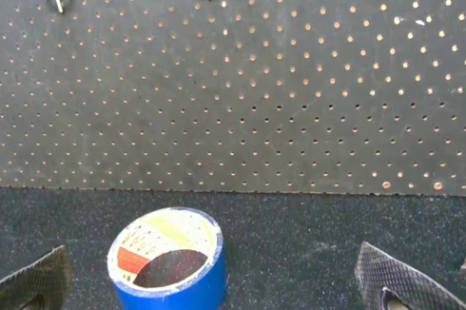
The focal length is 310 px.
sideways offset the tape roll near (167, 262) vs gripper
0.045 meters left
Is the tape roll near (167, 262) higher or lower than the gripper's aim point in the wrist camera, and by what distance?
0.151 meters down
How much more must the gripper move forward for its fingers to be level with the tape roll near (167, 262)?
Roughly 0.130 meters
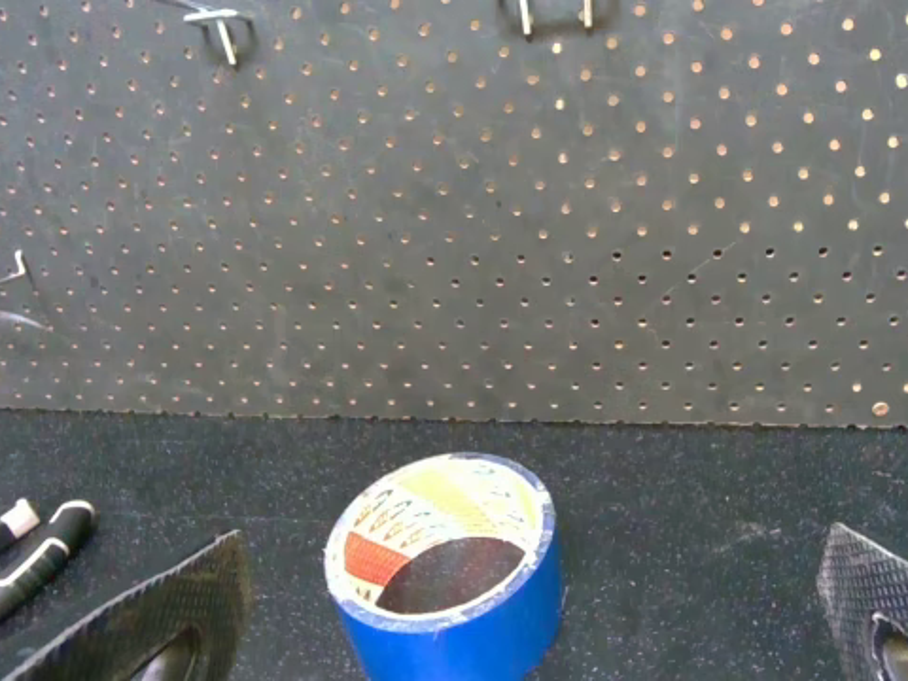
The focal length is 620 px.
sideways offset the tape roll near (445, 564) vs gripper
0.044 meters left
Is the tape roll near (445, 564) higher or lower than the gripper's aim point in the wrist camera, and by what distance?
0.150 meters down
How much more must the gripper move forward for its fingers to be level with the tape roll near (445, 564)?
Roughly 0.130 meters
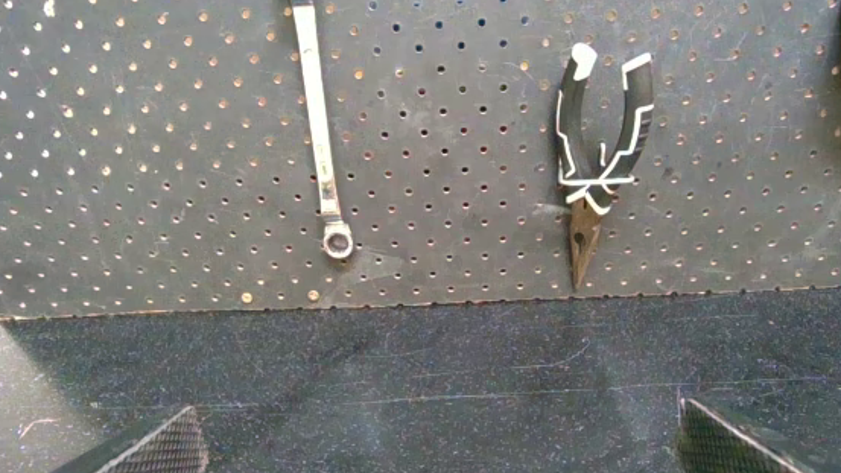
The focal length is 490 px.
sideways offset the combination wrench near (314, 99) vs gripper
0.086 meters left
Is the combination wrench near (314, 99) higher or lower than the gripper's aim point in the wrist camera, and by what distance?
0.022 meters up
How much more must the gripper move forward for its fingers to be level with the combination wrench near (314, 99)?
Roughly 0.238 meters
